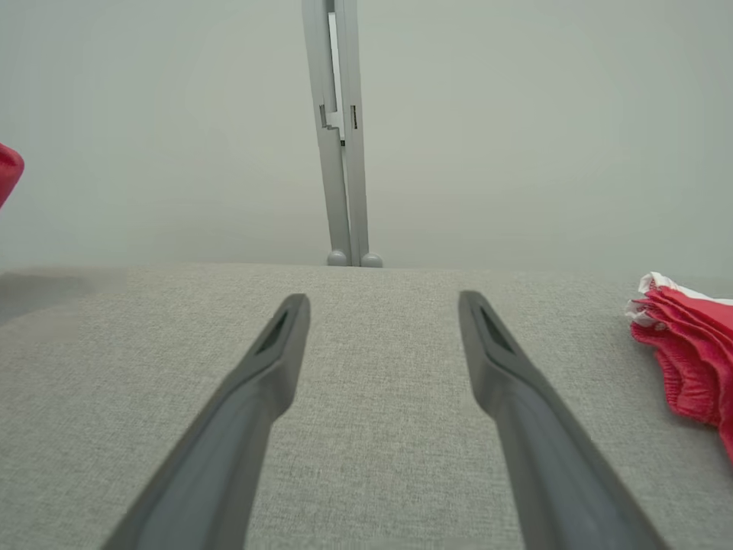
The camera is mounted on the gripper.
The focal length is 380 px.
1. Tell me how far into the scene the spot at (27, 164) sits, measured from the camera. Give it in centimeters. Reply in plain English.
I'd estimate 75.7 centimeters.
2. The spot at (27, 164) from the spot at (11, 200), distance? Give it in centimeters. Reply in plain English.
I'd say 11.3 centimeters.
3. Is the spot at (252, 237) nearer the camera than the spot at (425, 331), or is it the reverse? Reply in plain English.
The spot at (425, 331) is closest.
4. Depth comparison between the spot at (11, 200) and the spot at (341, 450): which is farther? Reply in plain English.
The spot at (11, 200).
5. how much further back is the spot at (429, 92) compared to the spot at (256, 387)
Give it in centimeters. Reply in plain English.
49.5 centimeters.
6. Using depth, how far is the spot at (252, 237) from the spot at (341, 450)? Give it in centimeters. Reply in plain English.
Just about 61.3 centimeters.
